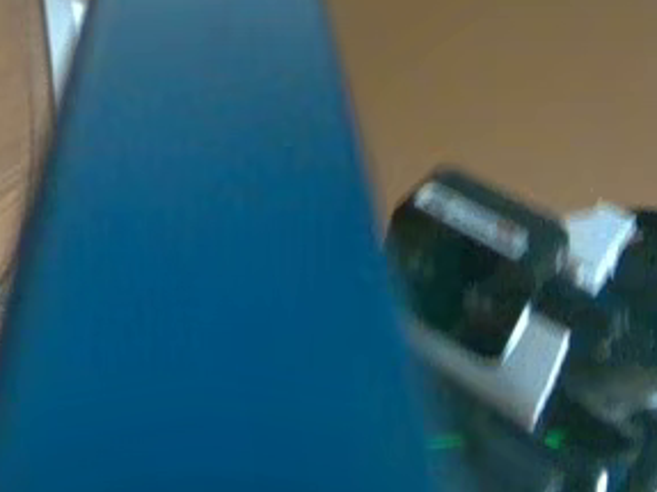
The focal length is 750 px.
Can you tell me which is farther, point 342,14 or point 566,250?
point 342,14

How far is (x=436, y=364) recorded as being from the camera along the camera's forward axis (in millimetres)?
237

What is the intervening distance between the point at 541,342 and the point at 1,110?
1.260 ft

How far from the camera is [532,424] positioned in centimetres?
23.8

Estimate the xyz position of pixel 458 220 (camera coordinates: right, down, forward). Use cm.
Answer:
(3.5, -0.7, 21.6)

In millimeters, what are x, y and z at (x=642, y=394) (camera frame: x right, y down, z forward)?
(109, 52, 288)

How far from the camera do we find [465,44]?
2.901 feet

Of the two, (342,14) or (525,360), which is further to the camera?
(342,14)

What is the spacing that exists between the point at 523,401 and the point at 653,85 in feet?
2.483

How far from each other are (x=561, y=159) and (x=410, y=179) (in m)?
0.174

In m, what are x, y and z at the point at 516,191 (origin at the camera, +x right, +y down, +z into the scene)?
(0.221, -0.068, 0.945)

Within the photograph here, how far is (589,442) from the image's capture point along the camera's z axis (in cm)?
31.0

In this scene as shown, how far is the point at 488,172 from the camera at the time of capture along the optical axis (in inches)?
36.95

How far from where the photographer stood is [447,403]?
0.233 meters

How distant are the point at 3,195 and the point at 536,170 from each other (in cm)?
65.5

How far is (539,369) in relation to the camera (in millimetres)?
230

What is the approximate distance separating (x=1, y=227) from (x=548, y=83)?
65.5cm

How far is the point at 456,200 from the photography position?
217mm

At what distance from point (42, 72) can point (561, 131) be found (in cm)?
61.9

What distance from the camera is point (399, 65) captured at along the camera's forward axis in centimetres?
89.7
